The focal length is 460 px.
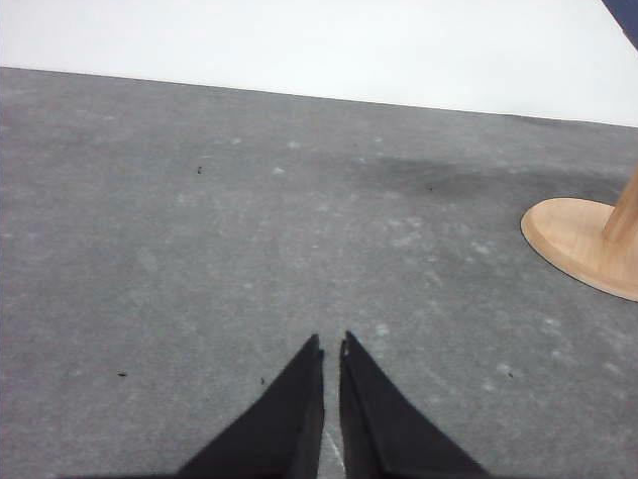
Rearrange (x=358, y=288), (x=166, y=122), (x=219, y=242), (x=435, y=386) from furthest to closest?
(x=166, y=122)
(x=219, y=242)
(x=358, y=288)
(x=435, y=386)

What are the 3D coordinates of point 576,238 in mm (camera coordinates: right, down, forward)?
(229, 0, 404)

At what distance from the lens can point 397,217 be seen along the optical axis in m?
0.42

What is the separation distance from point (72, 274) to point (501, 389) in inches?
11.08

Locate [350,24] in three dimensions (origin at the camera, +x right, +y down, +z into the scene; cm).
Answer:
(4.6, -30.9, 66.1)

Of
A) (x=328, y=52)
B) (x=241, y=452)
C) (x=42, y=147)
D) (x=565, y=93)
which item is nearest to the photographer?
(x=241, y=452)

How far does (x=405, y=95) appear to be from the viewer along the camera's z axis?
72.4 cm

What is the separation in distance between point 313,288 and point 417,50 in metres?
0.51

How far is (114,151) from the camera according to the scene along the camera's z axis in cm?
47.4

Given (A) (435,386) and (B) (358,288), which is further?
(B) (358,288)

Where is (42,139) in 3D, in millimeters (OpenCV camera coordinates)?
(-280, -101, 477)

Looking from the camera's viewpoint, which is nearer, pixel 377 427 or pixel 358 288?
pixel 377 427

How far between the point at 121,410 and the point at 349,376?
0.17 meters

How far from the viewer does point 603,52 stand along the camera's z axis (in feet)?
2.33

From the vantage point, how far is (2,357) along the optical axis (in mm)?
250

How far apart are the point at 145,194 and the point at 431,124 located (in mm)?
427

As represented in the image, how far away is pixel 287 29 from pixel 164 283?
18.91 inches

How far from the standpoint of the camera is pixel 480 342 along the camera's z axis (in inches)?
11.74

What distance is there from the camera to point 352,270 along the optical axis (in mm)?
349

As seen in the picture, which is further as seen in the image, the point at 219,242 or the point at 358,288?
the point at 219,242

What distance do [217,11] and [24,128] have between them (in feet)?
0.98

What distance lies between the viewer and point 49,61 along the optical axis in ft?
2.15

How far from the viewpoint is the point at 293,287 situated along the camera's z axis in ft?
1.06
